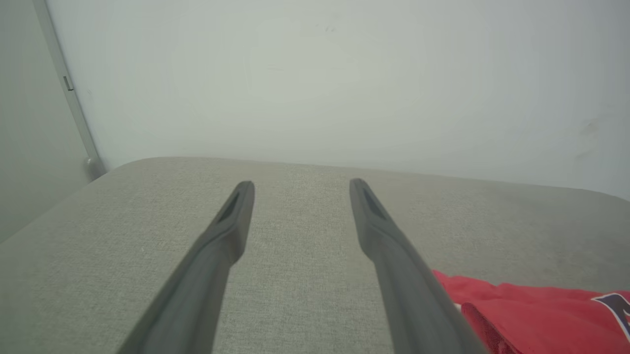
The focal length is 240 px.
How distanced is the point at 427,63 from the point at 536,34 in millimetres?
253

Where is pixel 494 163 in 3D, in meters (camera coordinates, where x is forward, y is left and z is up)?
(0.670, -0.510, 0.012)

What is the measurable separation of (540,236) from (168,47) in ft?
2.671

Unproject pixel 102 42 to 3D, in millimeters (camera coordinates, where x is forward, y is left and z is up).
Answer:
(572, 524, 313)

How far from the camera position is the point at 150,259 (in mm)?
255

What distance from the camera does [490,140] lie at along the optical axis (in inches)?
25.22

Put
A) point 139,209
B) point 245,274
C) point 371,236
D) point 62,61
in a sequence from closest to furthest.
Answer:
point 371,236 → point 245,274 → point 139,209 → point 62,61

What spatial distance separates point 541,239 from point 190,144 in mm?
778

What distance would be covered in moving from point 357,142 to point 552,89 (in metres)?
0.504

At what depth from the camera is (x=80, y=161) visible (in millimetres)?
680

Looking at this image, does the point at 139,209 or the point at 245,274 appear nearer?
the point at 245,274

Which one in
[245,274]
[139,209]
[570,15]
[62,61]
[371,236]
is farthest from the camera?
[62,61]

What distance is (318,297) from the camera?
0.756ft

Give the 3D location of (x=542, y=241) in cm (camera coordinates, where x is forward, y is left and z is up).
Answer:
(31.6, -31.1, -10.1)

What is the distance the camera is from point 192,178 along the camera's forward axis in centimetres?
41.8

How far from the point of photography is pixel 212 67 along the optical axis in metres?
0.589

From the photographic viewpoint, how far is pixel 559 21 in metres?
0.514

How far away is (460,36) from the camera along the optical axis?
1.764 ft

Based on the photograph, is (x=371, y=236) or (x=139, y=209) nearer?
(x=371, y=236)

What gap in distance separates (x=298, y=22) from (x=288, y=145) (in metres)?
0.297

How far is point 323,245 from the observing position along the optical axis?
28.9 cm

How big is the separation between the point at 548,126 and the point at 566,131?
0.201 ft

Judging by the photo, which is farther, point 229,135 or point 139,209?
point 229,135
